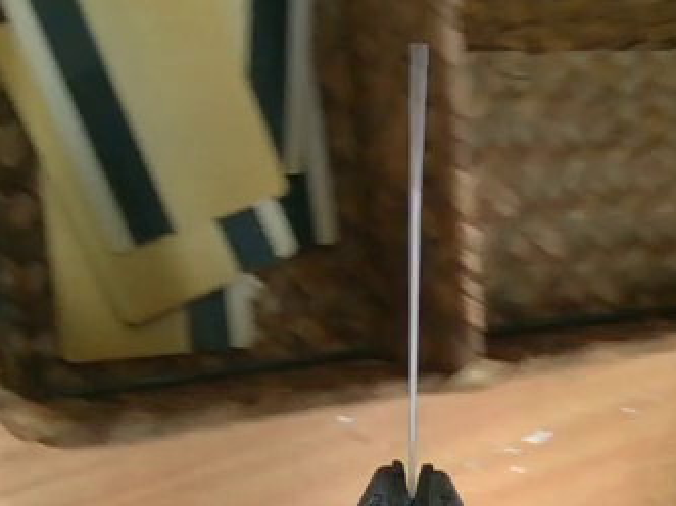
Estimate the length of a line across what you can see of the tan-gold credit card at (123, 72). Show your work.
True size ≈ 5.6 cm
Opposite edges: (44, 101), (235, 33)
Size in pixels = √((235 − 44)² + (101 − 33)²) = 203 px
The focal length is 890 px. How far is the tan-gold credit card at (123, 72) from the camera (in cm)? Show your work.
Distance from the camera = focal length × true size / size in pixels = 890 × 5.6 / 203 = 24.6 cm
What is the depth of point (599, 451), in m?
0.32
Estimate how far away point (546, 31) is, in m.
0.26
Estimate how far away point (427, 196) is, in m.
0.22
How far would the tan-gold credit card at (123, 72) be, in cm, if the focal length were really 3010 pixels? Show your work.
Distance from the camera = focal length × true size / size in pixels = 3010 × 5.6 / 203 = 83.0 cm
